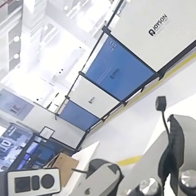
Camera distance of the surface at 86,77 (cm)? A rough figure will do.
The surface at 86,77 sits about 380 centimeters away.
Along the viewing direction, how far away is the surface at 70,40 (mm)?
I'd estimate 6188 millimeters.
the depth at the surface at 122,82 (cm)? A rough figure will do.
It's 338 centimeters away.
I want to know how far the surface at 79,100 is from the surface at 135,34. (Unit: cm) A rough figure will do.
About 217 centimeters, straight-line.
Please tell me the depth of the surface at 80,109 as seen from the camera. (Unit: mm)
I'd estimate 4596 millimeters.
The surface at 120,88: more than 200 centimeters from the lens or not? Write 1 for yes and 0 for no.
1
